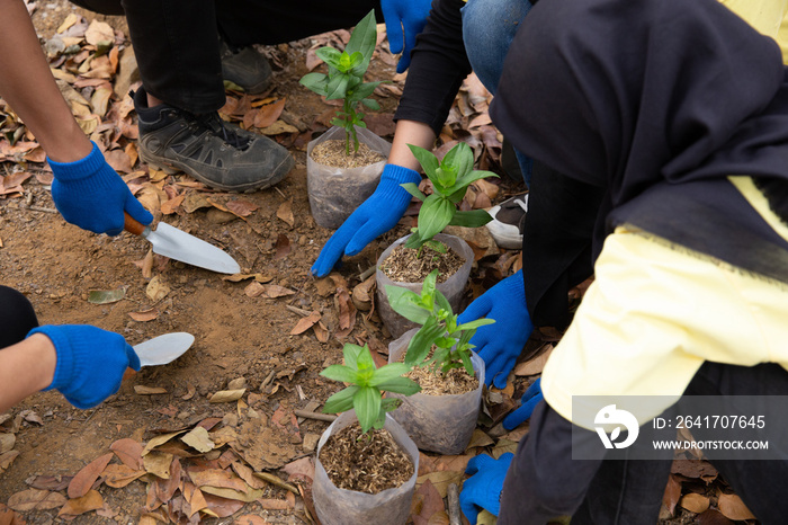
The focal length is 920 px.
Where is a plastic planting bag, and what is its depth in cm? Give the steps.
Pixel: (438, 410)
Opposite edges: (394, 340), (464, 451)
Size in pixels = sqrt((464 - 394)**2 + (451 - 340)**2) = 131 px
Actual size ~ 19.0 cm
Depth = focal length * actual size / size in pixels = 920 * 19.0 / 131 = 133.4 cm
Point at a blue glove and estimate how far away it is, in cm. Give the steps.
Pixel: (88, 362)
Opposite edges: (34, 328), (119, 384)
Size in pixels = sqrt((119 - 34)**2 + (384 - 328)**2) = 102 px
Actual size ~ 13.5 cm
Depth = focal length * actual size / size in pixels = 920 * 13.5 / 102 = 121.8 cm
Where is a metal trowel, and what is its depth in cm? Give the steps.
Pixel: (184, 247)
Opposite edges: (125, 222), (240, 270)
Size in pixels = sqrt((240 - 125)**2 + (270 - 222)**2) = 125 px
Actual size ~ 20.5 cm
Depth = focal length * actual size / size in pixels = 920 * 20.5 / 125 = 150.9 cm
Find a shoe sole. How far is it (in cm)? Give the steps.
Pixel: (212, 184)
Opposite edges: (140, 159), (281, 179)
Size in pixels = sqrt((281 - 140)**2 + (179 - 159)**2) = 142 px
Actual size ~ 26.4 cm
Depth = focal length * actual size / size in pixels = 920 * 26.4 / 142 = 171.0 cm
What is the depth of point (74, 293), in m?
1.515
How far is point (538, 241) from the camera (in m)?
1.378
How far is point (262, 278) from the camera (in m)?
1.568
